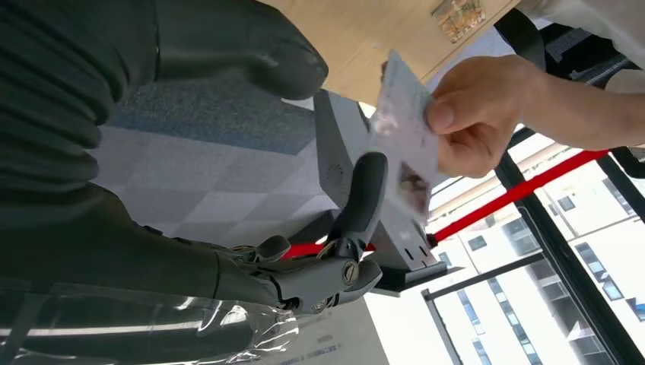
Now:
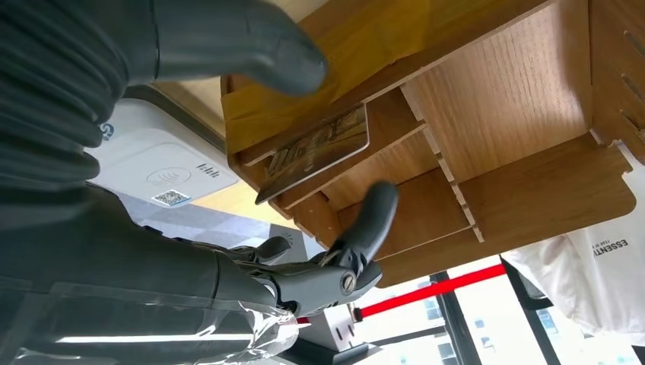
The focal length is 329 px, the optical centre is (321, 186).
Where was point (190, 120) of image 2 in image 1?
out of view
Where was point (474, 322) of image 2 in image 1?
[576, 247]
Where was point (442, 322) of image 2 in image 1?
[538, 249]
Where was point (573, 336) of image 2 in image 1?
out of view
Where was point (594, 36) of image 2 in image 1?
out of view
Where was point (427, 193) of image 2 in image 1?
out of view
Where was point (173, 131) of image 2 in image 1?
out of view
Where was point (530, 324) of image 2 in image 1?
out of view
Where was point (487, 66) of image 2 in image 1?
out of view
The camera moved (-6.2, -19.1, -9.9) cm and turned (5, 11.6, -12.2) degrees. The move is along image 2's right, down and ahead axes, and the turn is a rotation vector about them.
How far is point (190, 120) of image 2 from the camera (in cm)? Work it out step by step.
In image 1: out of view, so can't triangulate
Estimated depth ≈ 22.3 cm
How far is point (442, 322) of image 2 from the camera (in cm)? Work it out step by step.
In image 1: (538, 249)
Lens distortion: small
Corrected for the turn = (538, 249) rotated by (-5, -11.6, 12.2) degrees = (438, 306)
Parallax in y = 306 - 322 = -16 px
Pixels from centre = 306 - 186 = 120 px
Depth = (focal length * move down - pixels from centre * move ahead) / parallax = (329 * (-19.1) - 120 * (-9.9)) / (-16) = (-6283.9 - (-1188)) / (-16) = -5095.9 / (-16) = 318.5 cm
